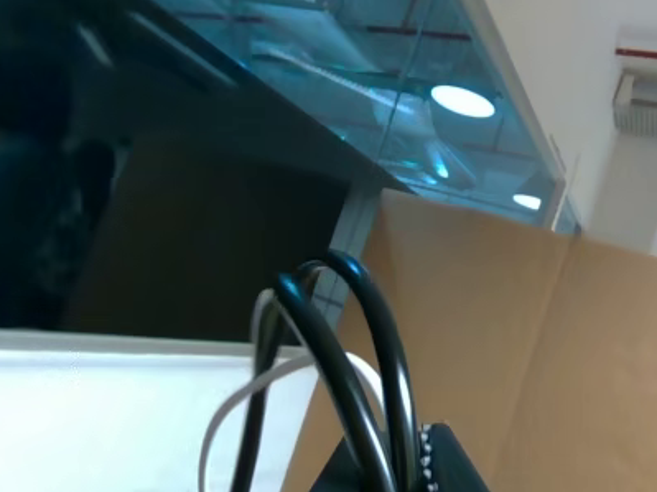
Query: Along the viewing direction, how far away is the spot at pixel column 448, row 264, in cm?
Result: About 105.5 centimetres
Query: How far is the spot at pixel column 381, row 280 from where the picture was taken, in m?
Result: About 1.121 metres
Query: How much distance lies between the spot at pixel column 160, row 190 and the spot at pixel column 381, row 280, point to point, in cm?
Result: About 49.1 centimetres
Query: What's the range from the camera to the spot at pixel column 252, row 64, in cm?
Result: About 92.4 centimetres
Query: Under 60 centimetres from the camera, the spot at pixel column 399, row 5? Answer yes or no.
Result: No
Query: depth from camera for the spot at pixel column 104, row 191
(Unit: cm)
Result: About 74.8 centimetres
